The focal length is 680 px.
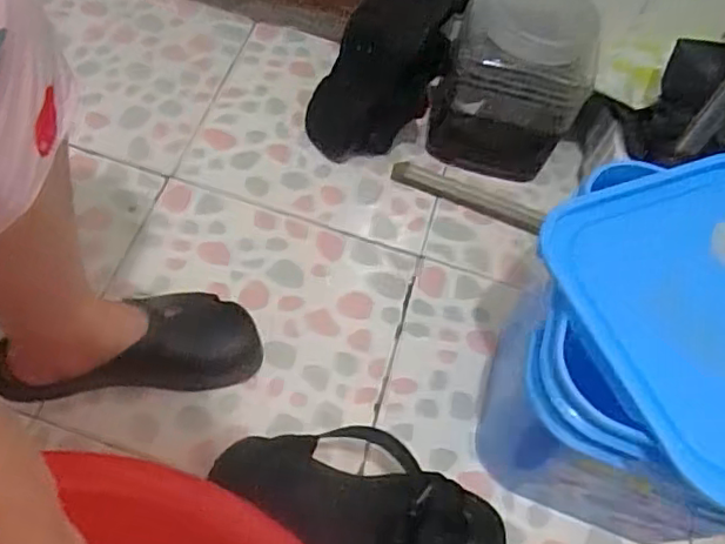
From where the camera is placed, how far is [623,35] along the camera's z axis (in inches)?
33.38

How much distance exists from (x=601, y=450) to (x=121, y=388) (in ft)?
1.375

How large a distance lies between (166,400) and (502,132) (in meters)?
0.487

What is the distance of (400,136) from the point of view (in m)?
0.855

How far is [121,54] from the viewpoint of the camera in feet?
2.988

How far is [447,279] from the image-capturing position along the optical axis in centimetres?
78.4

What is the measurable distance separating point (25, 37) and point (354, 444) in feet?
1.506

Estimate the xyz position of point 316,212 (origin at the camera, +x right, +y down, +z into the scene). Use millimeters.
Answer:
(-56, -71, 801)

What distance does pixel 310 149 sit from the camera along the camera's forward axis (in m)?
0.853

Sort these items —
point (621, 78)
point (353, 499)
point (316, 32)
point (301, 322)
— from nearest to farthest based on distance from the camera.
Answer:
point (353, 499), point (301, 322), point (621, 78), point (316, 32)

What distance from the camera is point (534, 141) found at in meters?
0.833

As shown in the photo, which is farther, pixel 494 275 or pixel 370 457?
pixel 494 275

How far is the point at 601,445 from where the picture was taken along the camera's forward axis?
1.612 ft

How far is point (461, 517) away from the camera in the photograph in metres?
0.605

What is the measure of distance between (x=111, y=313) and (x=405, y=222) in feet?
1.191

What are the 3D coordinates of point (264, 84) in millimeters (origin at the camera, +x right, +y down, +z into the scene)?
(-134, -254, 903)

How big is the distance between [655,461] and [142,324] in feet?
1.393

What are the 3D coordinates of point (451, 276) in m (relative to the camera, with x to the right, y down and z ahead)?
(0.097, 0.004, 0.787)

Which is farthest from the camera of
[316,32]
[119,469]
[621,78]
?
[316,32]

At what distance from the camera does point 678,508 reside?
0.548 metres

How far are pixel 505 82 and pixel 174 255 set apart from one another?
1.341 feet

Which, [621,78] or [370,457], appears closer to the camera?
[370,457]
